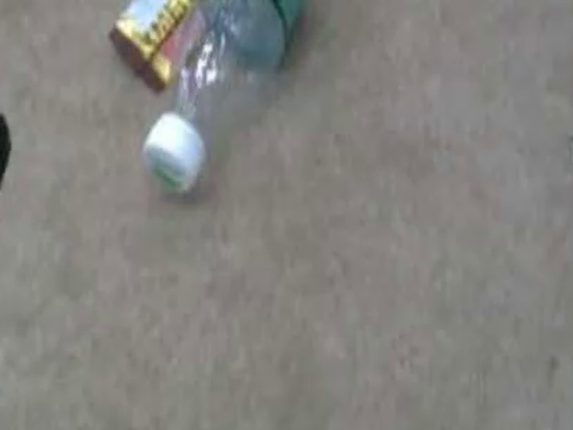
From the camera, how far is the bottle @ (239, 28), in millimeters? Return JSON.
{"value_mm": 393}
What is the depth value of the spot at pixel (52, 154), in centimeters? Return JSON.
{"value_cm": 42.5}
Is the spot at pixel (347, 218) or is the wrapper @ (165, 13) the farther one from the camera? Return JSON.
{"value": "wrapper @ (165, 13)"}
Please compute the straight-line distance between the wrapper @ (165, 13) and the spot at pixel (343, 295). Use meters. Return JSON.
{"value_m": 0.198}
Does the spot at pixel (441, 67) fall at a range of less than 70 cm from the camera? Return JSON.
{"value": true}
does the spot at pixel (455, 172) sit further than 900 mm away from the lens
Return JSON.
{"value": false}
